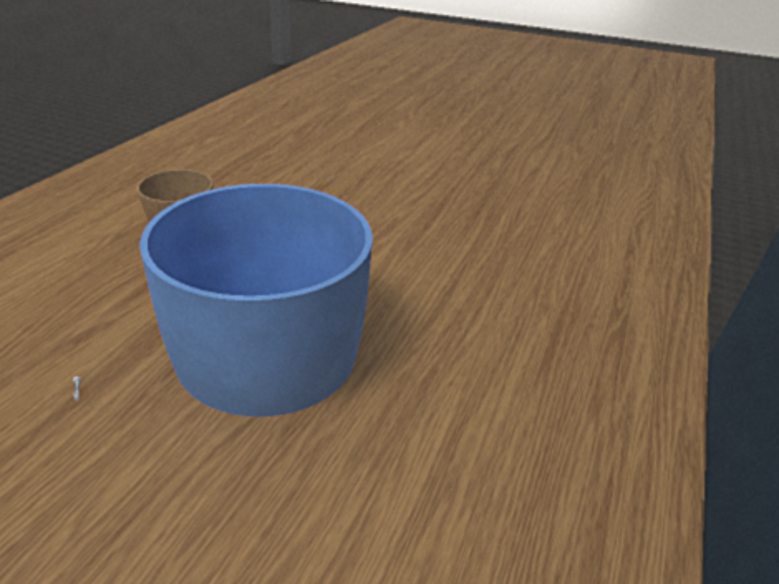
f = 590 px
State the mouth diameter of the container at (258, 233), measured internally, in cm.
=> 13.1
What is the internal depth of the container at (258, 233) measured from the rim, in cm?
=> 9.0
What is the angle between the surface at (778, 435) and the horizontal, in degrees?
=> 90
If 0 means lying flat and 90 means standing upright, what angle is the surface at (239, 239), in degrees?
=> 88
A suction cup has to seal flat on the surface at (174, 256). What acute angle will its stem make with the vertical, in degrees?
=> 88
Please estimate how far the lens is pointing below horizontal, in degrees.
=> 35
